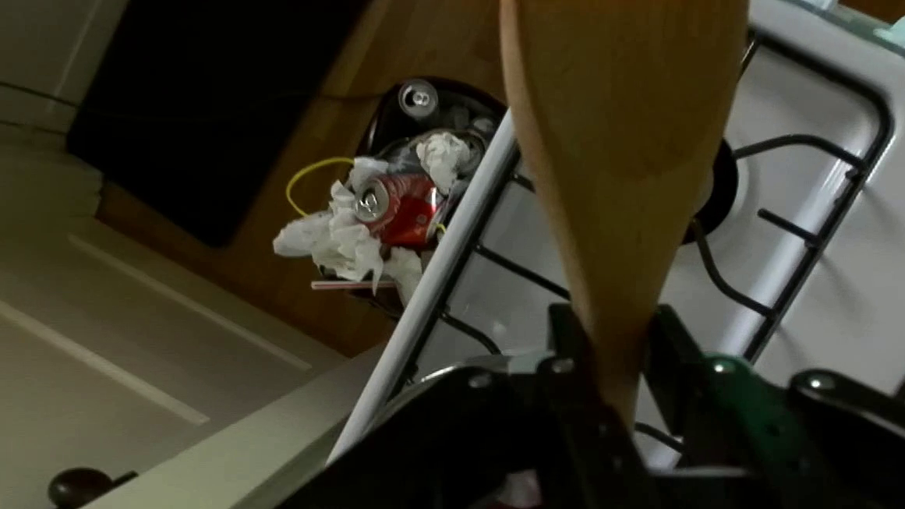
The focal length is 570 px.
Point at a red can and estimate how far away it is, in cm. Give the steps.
Pixel: (400, 199)
Edges: (356, 202), (434, 213)
Apparent size = √((434 - 356)² + (213 - 202)²) = 79 px
True size ≈ 9.7 cm
Distance = focal length · true size / apparent size = 570 · 9.7 / 79 = 70.0 cm
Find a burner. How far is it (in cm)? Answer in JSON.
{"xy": [722, 182], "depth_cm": 43.5}
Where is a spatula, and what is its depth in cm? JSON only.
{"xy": [618, 65], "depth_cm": 12.4}
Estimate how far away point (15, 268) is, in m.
1.09
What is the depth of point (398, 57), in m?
1.36
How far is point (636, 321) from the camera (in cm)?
15.3
